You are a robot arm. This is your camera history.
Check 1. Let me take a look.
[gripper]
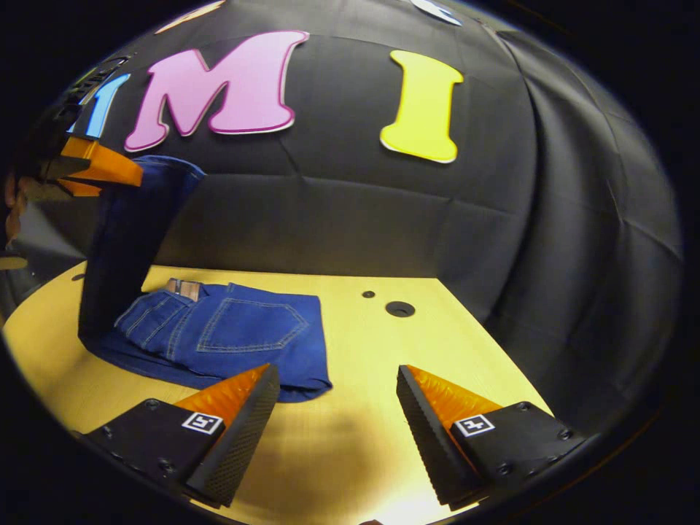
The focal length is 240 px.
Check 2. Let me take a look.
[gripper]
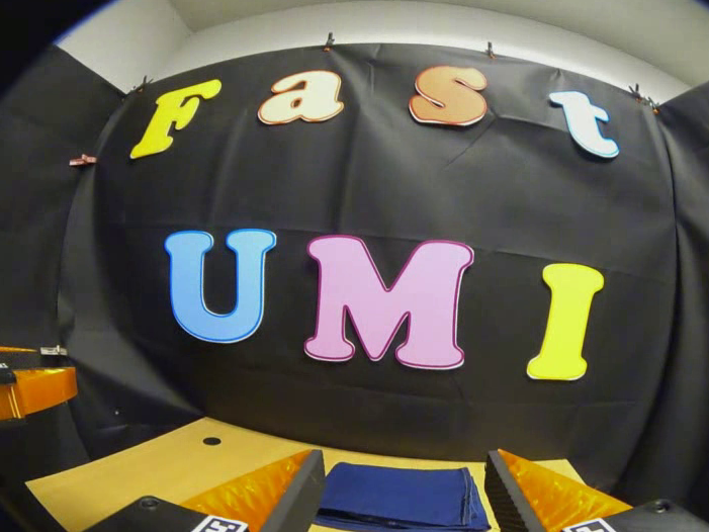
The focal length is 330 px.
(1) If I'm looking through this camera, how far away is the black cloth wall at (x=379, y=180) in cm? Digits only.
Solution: 70.9
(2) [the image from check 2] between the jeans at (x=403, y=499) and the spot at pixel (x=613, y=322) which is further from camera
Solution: spot at pixel (x=613, y=322)
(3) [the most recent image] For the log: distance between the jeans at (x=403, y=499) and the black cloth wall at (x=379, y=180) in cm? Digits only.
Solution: 76.5
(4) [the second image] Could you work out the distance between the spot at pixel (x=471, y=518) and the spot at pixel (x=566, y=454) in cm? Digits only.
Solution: 37.4
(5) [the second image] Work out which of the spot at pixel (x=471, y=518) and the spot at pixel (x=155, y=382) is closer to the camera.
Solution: spot at pixel (x=471, y=518)
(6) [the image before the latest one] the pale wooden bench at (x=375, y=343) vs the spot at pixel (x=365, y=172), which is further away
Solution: spot at pixel (x=365, y=172)
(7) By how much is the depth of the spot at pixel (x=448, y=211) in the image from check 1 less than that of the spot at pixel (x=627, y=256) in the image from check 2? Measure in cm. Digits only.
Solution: 15.5
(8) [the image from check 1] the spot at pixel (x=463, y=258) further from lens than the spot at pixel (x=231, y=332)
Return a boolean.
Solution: true
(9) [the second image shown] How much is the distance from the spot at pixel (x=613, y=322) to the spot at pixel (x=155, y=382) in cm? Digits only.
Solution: 127.6
